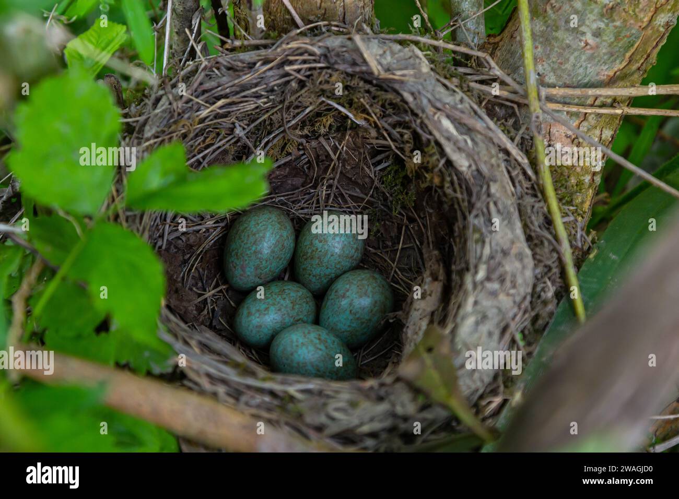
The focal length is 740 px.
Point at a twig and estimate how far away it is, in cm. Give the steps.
Position in the image: (175, 408)
Opposite edges: (26, 348), (327, 449)
Apparent size = √((327 - 26)² + (449 - 348)²) = 317 px
Physical size ≈ 7.9 cm
Depth = focal length × physical size / apparent size = 740 × 7.9 / 317 = 18.4 cm
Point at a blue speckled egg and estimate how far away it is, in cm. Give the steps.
Position in the image: (311, 354)
Opposite edges: (271, 344), (355, 364)
Apparent size = √((355 - 271)² + (364 - 344)²) = 86 px
Physical size ≈ 3.0 cm
Depth = focal length × physical size / apparent size = 740 × 3.0 / 86 = 25.8 cm
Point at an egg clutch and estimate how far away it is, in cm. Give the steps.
Position in the image: (297, 300)
Opposite edges: (237, 218), (355, 373)
Apparent size = √((355 - 237)² + (373 - 218)²) = 195 px
Physical size ≈ 7.3 cm
Depth = focal length × physical size / apparent size = 740 × 7.3 / 195 = 27.7 cm
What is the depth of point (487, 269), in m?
0.22
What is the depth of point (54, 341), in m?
0.19
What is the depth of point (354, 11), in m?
0.25
